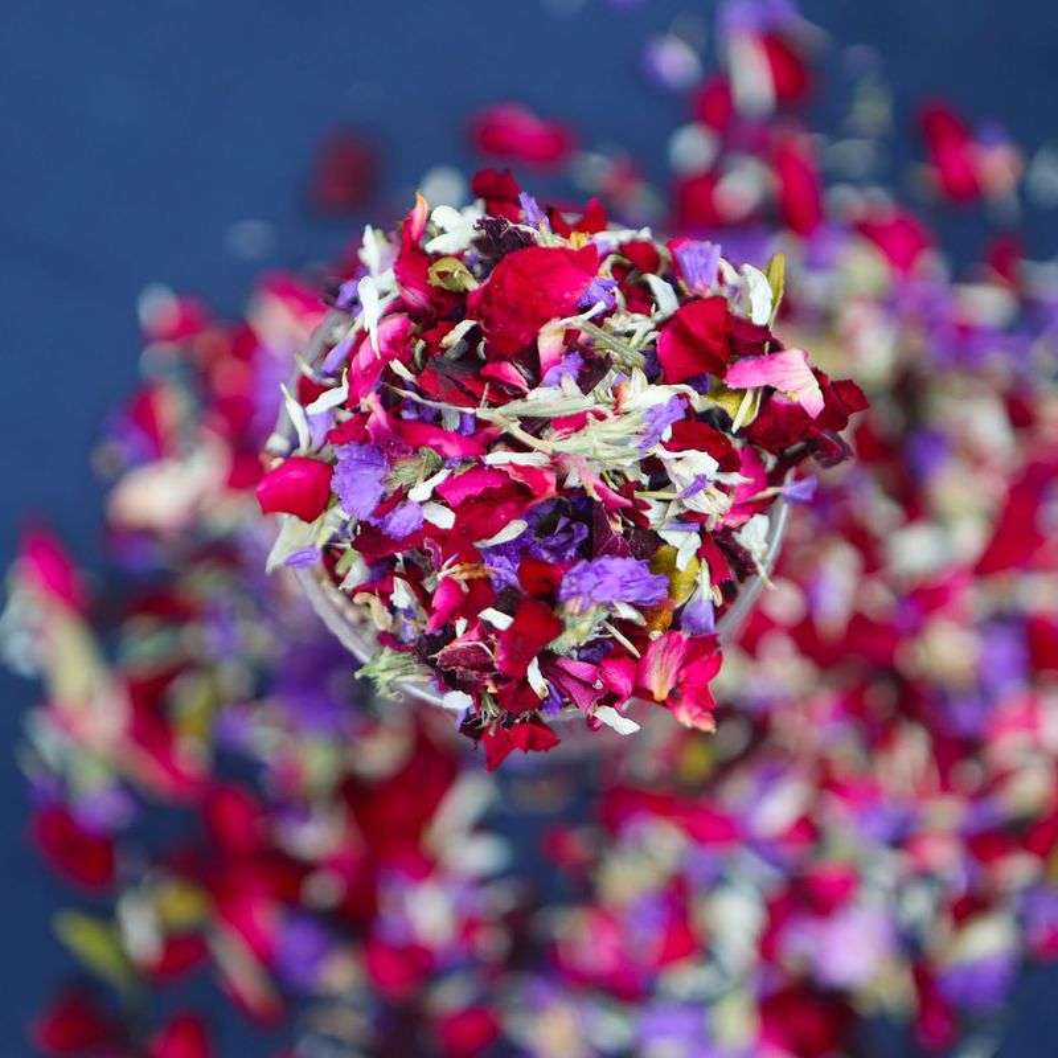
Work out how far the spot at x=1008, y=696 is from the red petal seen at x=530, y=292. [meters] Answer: 0.190
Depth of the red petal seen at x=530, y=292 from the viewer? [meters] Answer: 0.257
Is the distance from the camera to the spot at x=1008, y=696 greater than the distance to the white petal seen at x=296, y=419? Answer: yes
